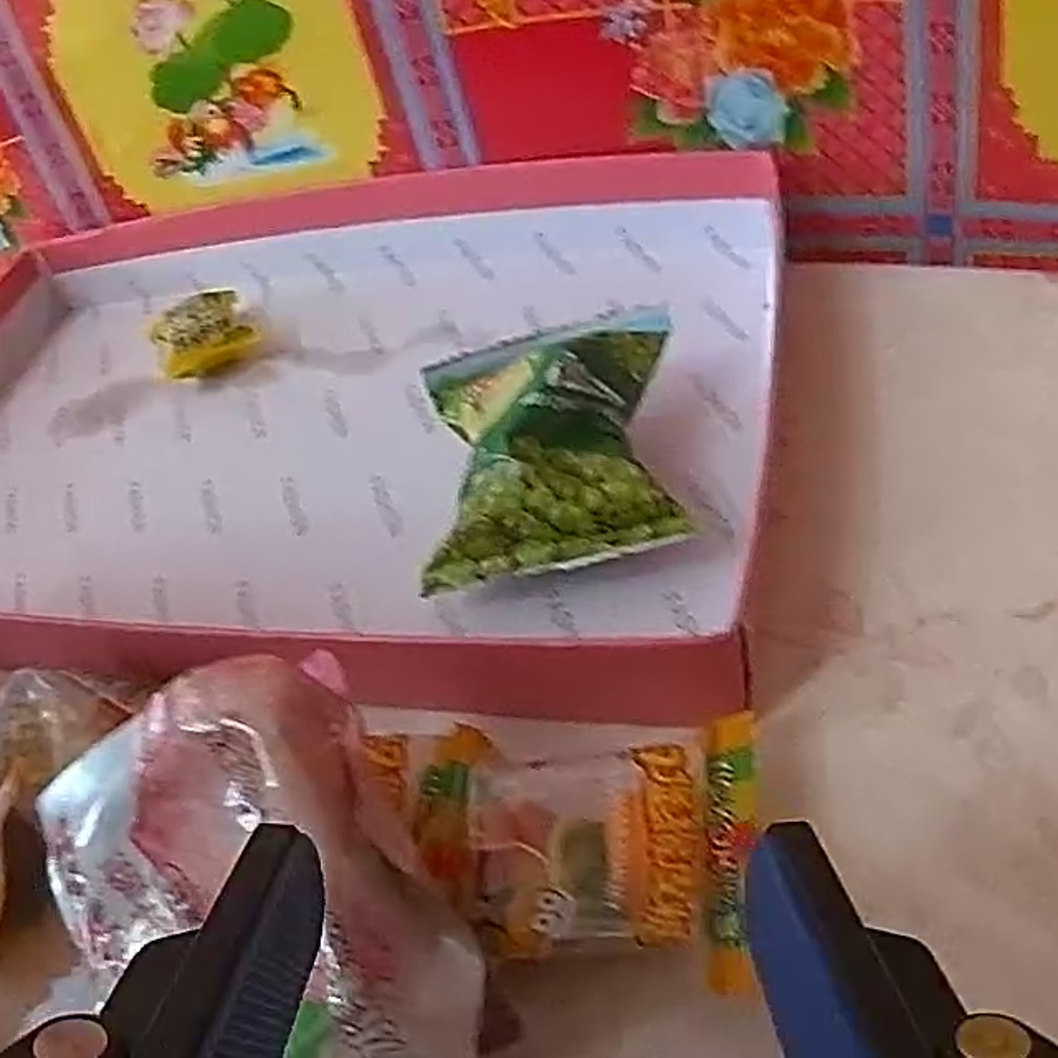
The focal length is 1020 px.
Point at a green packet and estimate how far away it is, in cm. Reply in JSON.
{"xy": [559, 493], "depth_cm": 20.7}
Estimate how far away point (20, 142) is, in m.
0.311
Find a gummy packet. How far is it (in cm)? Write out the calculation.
Location: (587, 850)
Opposite edges: (475, 862), (705, 839)
Size in the image = √((705 - 475)² + (862 - 839)²) = 231 px
Physical size ≈ 3.8 cm
Depth = focal length · physical size / size in the image = 1020 · 3.8 / 231 = 16.8 cm
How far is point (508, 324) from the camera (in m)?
0.286
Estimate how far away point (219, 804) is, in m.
0.133
